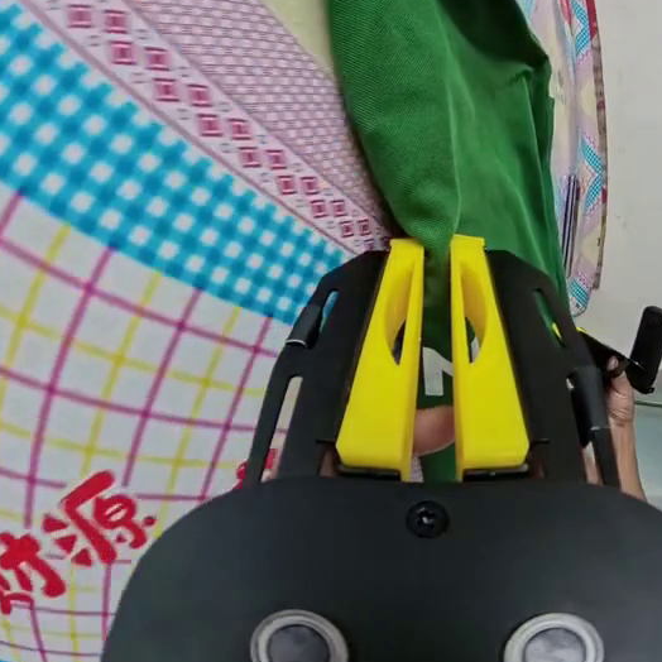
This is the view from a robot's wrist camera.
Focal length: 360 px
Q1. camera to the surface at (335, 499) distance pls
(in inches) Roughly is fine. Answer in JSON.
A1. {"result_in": 2}

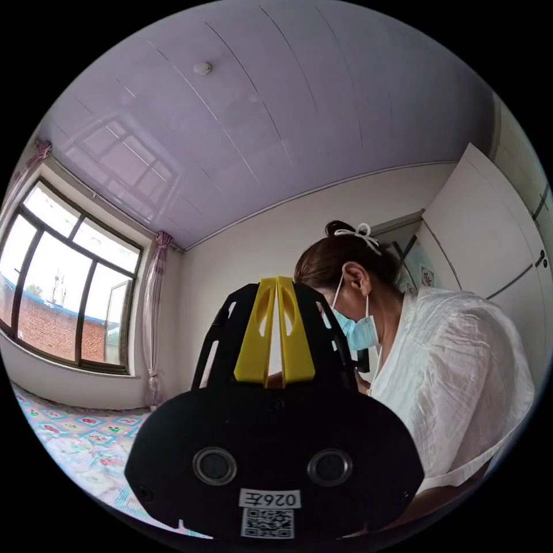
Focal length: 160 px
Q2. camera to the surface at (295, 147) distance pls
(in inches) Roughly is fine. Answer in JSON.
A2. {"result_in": 56}

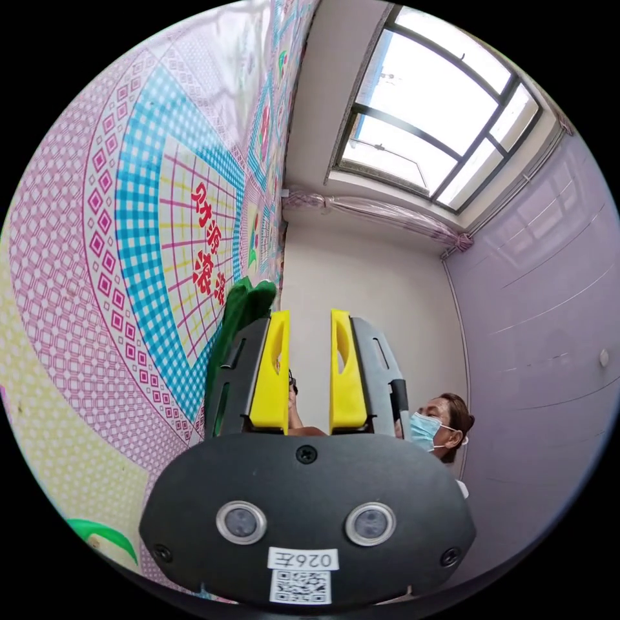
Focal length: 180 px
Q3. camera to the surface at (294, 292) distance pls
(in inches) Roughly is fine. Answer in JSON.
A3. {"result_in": 70}

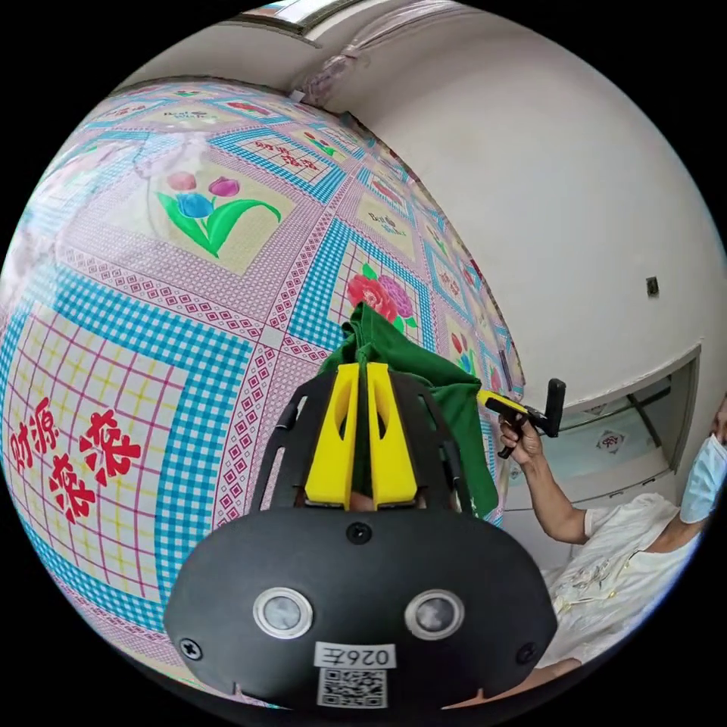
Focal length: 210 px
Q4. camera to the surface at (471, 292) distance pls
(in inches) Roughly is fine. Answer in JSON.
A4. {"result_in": 33}

